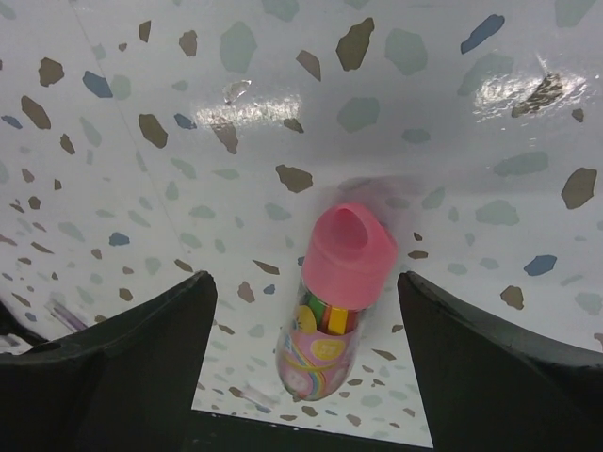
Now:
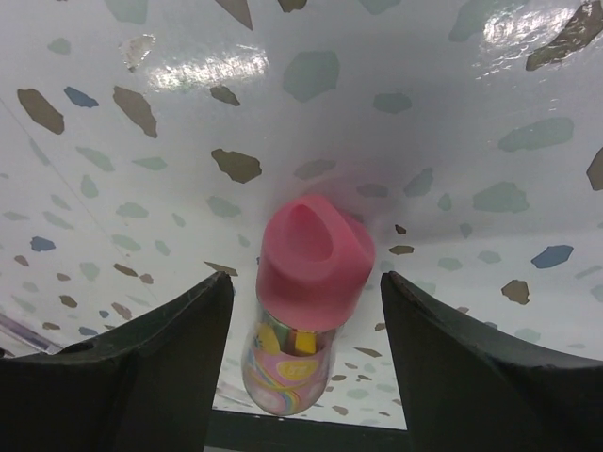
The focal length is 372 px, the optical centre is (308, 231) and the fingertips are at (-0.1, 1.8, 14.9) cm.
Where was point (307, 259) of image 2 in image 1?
[347, 247]
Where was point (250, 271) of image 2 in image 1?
[290, 270]
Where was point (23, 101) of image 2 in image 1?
[141, 122]
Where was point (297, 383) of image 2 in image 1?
[326, 364]
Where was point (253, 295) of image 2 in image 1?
[295, 287]
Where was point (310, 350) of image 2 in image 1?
[340, 331]
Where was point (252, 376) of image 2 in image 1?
[286, 360]
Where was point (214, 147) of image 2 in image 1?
[278, 163]
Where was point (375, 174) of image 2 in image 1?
[400, 190]
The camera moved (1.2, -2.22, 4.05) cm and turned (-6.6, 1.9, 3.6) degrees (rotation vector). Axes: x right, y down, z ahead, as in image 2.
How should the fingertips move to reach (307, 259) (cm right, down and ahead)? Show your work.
In image 1: (347, 247)
Lens distortion: small
Without the rotation = (347, 247) rotated by (6.6, -1.9, -3.6) degrees = (334, 202)
Shift in y = 202 - 259 = -57 px
Pixels from centre = 202 - 231 = -29 px
Depth = (focal length * move down - pixels from centre * move ahead) / shift = (372 * (-2.22) - (-29) * 4.05) / (-57) = (-825.84 - (-117.45)) / (-57) = -708.39 / (-57) = 12.4 cm
Right of the camera = (x - centre x) * depth / focal length = (307 - 308) * 12.4 / 372 = 0.0 cm
Down from the camera = (y - centre y) * depth / focal length = (259 - 231) * 12.4 / 372 = 0.9 cm
Offset = (right, down, depth) - fingertips = (0.0, 0.9, 12.4) - (-0.1, 1.8, 14.9) = (0.1, -0.9, -2.5) cm
Between the fingers? no
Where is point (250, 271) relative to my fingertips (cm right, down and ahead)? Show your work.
In image 1: (290, 270)
Lens distortion: small
Without the rotation = (290, 270) rotated by (6.6, -1.9, -3.6) degrees = (279, 229)
Shift in y = 229 - 271 = -42 px
Pixels from centre = 229 - 231 = -2 px
Depth = (focal length * move down - pixels from centre * move ahead) / shift = (372 * (-2.22) - (-2) * 4.05) / (-42) = (-825.84 - (-8.1)) / (-42) = -817.74 / (-42) = 19.5 cm
Right of the camera = (x - centre x) * depth / focal length = (250 - 308) * 19.5 / 372 = -3.0 cm
Down from the camera = (y - centre y) * depth / focal length = (271 - 231) * 19.5 / 372 = 2.1 cm
Offset = (right, down, depth) - fingertips = (-3.0, 2.1, 19.5) - (-0.1, 1.8, 14.9) = (-2.9, 0.3, 4.6) cm
Between the fingers? no
